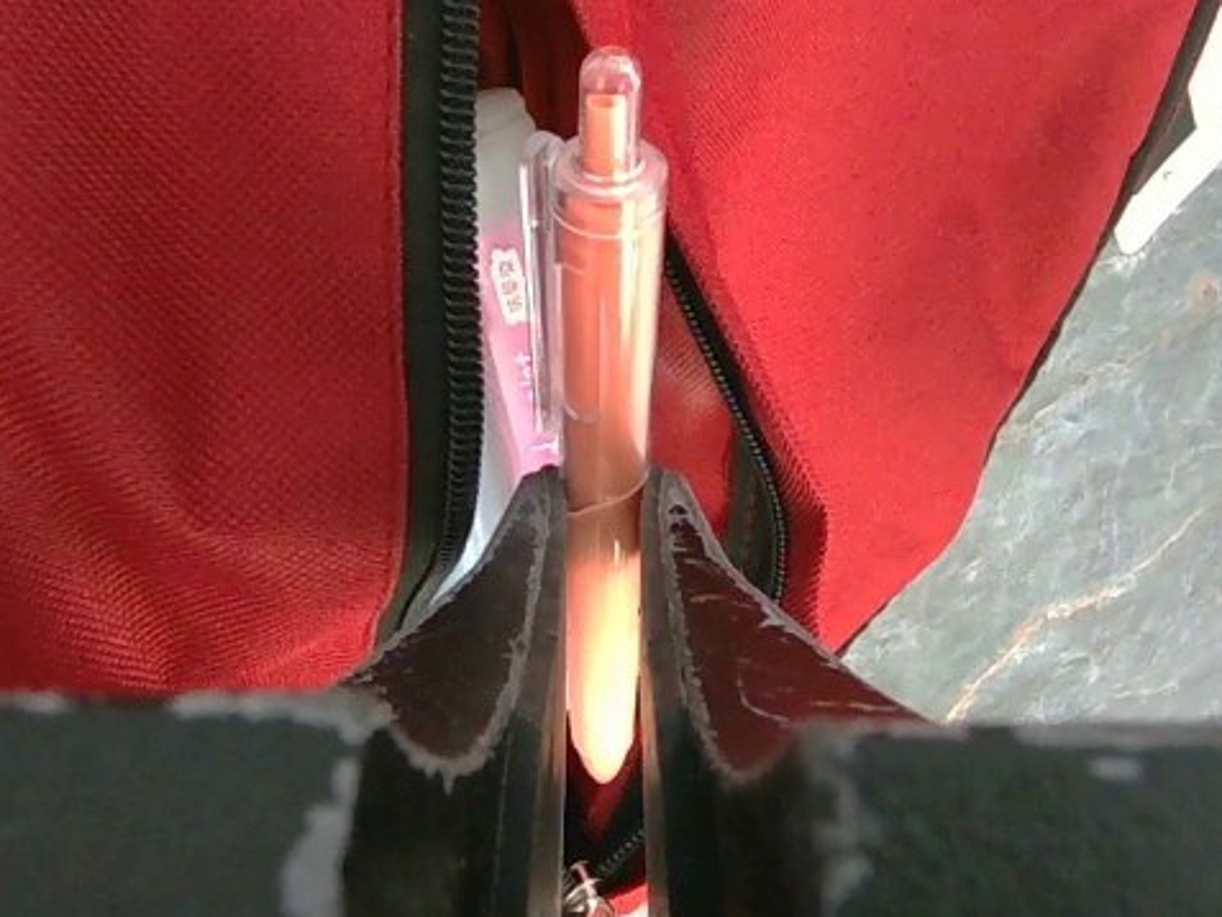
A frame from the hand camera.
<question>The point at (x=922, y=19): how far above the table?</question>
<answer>6.0 cm</answer>
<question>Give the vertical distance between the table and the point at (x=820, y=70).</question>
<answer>5.8 cm</answer>
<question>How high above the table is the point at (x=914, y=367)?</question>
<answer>5.2 cm</answer>
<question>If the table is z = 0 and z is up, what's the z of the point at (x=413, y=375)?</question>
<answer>12.5 cm</answer>
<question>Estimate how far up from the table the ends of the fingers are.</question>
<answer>12.9 cm</answer>
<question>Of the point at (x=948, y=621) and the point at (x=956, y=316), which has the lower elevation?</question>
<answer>The point at (x=948, y=621)</answer>
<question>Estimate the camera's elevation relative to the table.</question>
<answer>23.8 cm</answer>
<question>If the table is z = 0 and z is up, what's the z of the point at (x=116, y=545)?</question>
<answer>11.8 cm</answer>
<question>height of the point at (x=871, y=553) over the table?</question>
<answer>5.2 cm</answer>
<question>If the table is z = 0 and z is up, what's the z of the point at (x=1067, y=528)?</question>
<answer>0.0 cm</answer>
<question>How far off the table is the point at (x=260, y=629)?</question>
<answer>11.5 cm</answer>
